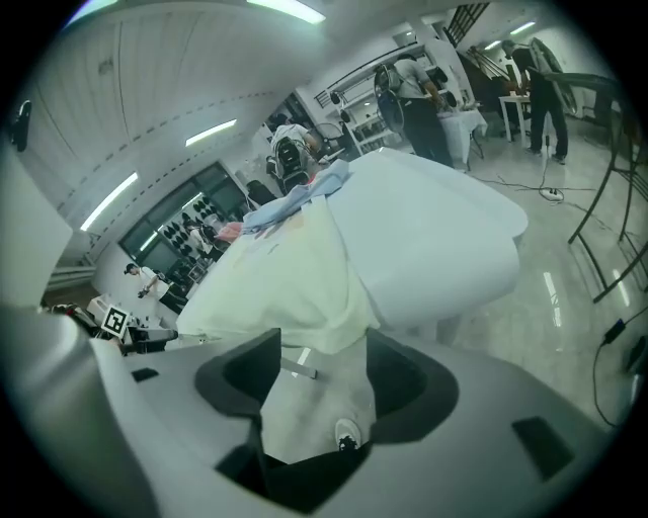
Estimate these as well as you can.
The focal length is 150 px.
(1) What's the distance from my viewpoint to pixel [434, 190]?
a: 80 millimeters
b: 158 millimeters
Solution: b
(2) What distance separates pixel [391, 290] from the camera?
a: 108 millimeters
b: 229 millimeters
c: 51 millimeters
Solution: a
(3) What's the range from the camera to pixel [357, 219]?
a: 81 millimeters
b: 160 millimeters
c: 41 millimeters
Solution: b
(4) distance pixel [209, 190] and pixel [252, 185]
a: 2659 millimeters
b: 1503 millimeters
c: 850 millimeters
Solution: a
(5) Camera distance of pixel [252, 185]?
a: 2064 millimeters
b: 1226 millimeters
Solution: a
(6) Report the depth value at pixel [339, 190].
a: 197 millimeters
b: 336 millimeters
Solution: b
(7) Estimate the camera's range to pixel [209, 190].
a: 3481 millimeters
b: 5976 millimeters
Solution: a
